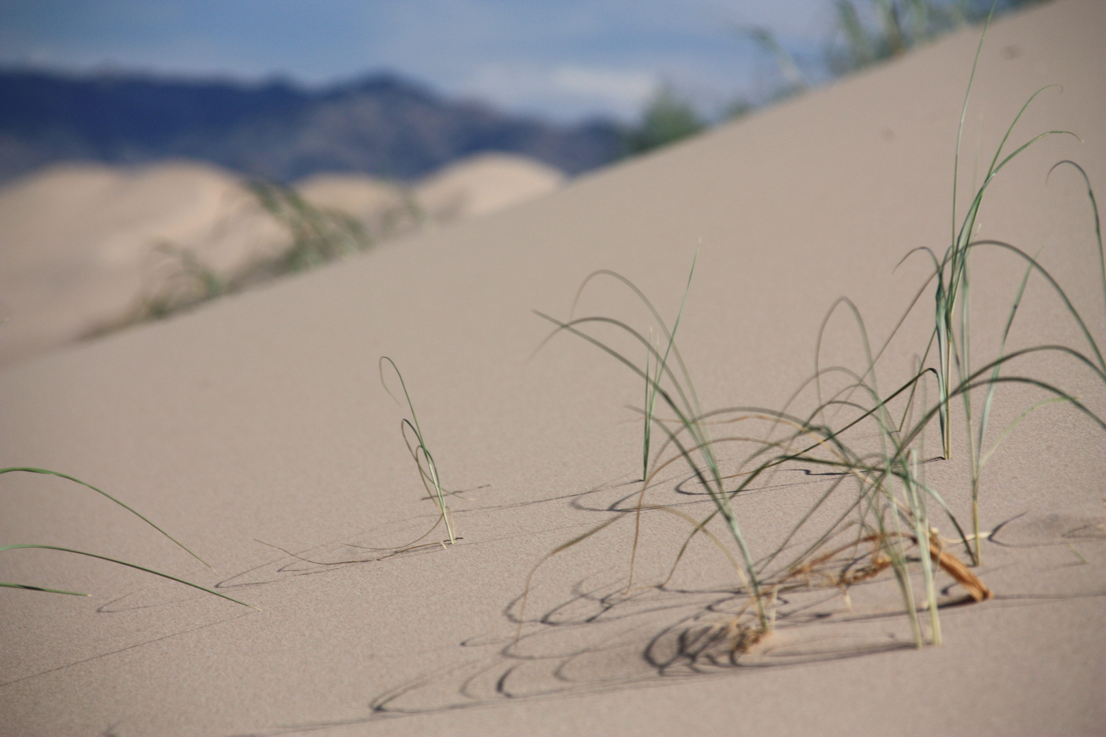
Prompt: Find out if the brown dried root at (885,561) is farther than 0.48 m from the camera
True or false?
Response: True.

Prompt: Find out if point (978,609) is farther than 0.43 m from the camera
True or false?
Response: True.

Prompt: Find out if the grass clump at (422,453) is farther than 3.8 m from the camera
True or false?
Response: False.

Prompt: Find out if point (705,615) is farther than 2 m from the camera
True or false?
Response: False.

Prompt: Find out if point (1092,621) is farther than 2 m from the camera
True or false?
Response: False.

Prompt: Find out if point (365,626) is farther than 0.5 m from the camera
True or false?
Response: True.

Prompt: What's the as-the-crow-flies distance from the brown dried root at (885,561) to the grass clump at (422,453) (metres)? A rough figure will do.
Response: Straight line: 0.76 m.

